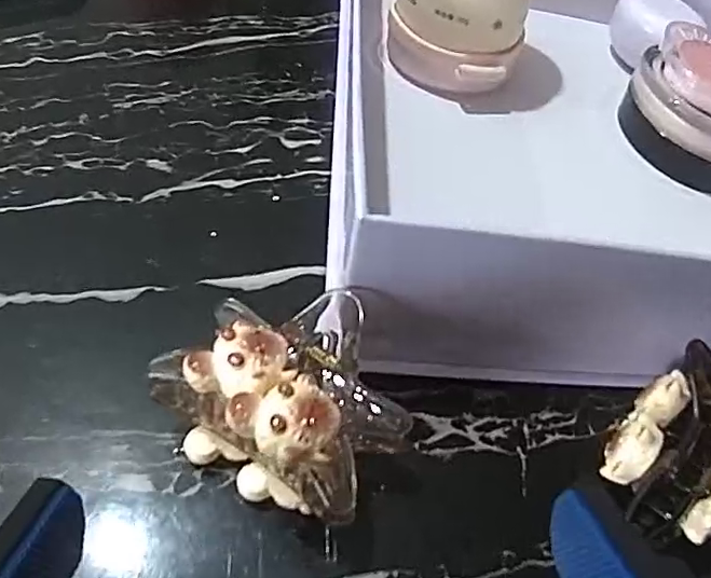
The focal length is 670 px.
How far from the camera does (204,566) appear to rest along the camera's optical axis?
0.483ft

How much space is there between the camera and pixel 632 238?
0.744ft

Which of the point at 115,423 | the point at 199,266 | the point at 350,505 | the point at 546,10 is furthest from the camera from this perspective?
the point at 546,10

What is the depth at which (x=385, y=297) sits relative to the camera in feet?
0.521

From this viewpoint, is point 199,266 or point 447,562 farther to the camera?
point 199,266

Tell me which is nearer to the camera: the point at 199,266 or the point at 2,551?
the point at 2,551

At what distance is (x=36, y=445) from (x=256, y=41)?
0.652 ft

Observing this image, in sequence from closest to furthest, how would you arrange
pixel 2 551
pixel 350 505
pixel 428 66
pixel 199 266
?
pixel 2 551, pixel 350 505, pixel 199 266, pixel 428 66

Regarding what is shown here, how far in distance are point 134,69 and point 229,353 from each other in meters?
0.174

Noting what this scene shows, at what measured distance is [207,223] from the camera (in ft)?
0.694

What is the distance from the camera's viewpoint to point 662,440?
0.159 meters

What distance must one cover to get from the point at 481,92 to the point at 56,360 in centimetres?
19.1

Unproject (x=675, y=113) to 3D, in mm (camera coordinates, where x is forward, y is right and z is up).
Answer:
(236, 128, 70)

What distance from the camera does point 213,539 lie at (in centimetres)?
15.2

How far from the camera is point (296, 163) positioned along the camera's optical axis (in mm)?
233

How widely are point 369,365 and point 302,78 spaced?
14.0 cm

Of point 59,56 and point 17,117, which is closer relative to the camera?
point 17,117

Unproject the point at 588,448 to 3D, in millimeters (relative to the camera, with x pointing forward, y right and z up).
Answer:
(179, 67, -45)

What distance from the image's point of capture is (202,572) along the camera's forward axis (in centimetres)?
14.6

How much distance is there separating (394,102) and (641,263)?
137 mm

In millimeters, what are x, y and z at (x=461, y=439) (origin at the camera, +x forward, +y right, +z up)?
(176, 29, -41)

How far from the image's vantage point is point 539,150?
0.249 metres

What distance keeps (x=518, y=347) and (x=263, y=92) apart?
149 mm
